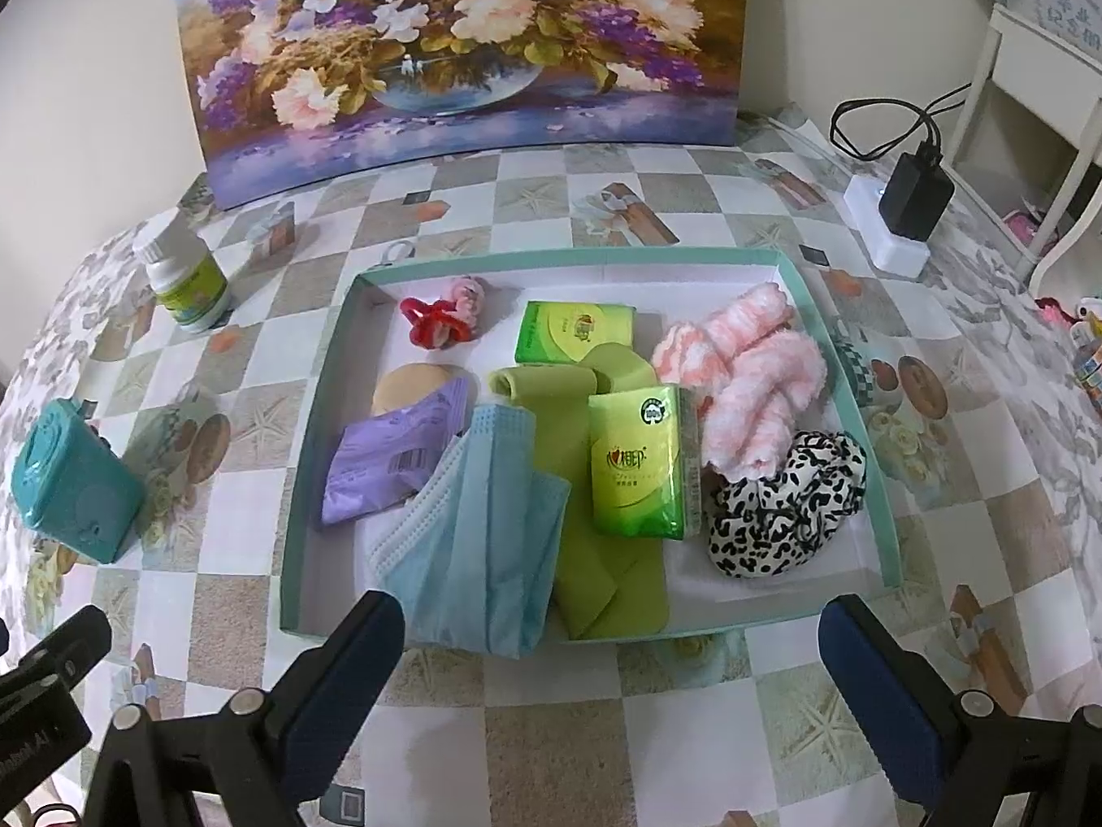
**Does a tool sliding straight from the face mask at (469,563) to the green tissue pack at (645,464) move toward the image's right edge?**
Yes.

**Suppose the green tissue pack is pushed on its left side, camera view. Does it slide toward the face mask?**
No.

